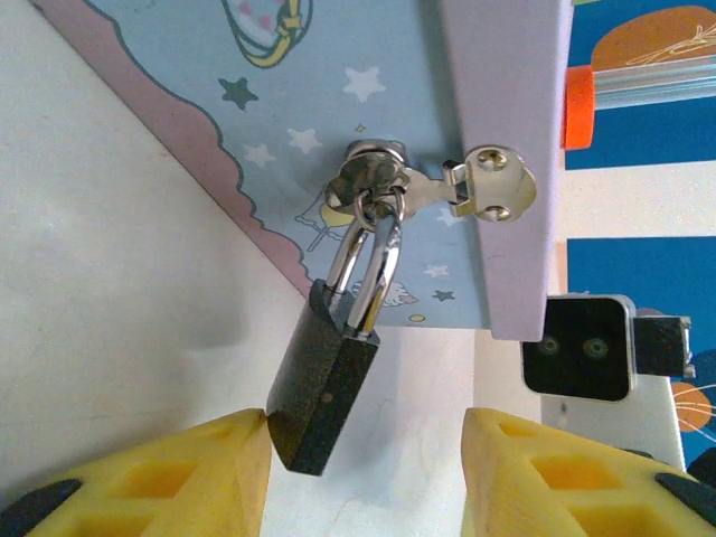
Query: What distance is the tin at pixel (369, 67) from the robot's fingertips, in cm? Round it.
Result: 7
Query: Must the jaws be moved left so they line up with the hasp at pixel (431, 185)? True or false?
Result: False
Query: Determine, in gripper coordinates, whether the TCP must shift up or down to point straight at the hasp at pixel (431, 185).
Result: up
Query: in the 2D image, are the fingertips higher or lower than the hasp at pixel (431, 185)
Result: Lower
